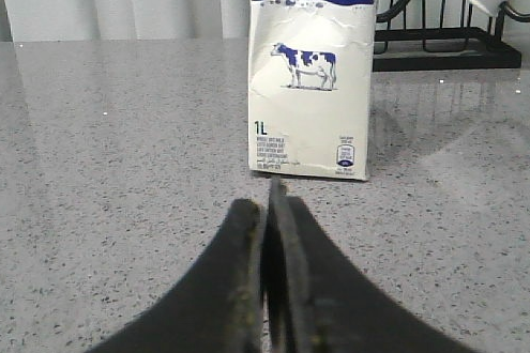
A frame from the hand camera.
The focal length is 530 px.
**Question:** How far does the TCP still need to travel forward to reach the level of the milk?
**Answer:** 19.8 cm.

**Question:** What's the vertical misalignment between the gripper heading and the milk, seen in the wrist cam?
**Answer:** Up 1.3 cm.

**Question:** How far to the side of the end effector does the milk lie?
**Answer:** Right 3.0 cm.

